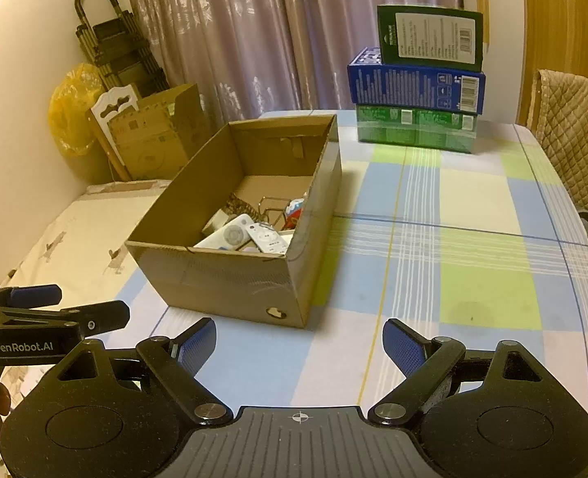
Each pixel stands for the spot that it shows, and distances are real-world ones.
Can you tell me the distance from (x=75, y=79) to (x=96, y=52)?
11.61 inches

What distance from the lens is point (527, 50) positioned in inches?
19.36

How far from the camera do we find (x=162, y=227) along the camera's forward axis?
0.407 m

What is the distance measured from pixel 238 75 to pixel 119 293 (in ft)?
5.281

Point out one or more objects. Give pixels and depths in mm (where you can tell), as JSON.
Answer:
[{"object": "padded chair", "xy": [583, 142]}, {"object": "open cardboard box", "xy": [235, 277], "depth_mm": 316}]

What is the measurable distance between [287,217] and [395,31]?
0.413 metres

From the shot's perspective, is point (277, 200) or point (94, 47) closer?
point (277, 200)

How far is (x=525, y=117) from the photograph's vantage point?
0.620 metres

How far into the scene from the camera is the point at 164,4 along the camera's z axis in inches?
53.40

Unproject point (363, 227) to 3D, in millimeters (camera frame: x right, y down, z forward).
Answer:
(110, -19, 477)

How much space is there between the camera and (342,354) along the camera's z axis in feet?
1.082

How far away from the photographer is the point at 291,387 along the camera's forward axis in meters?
0.310

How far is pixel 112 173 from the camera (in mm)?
1456

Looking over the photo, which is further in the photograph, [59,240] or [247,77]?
[247,77]

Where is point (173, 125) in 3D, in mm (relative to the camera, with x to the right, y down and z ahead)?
(-505, -477, 1156)

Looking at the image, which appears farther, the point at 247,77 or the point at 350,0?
the point at 247,77

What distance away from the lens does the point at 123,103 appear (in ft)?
4.383

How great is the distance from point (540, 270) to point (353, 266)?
0.292 metres
